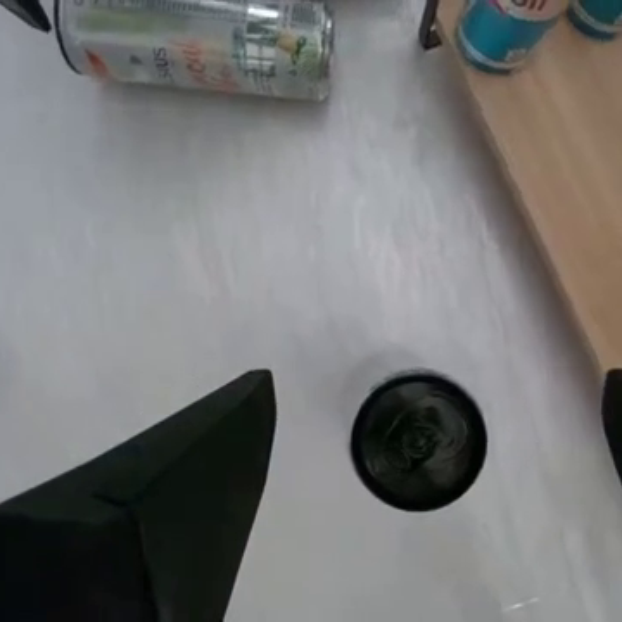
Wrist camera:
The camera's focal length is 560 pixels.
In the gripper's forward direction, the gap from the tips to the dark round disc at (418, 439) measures 0.095 meters.
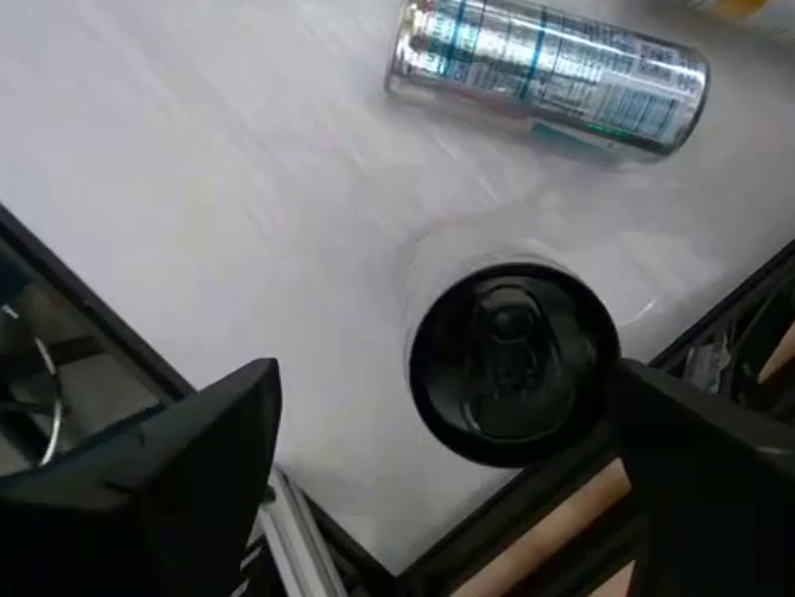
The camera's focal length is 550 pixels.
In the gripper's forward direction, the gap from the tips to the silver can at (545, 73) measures 0.149 meters.
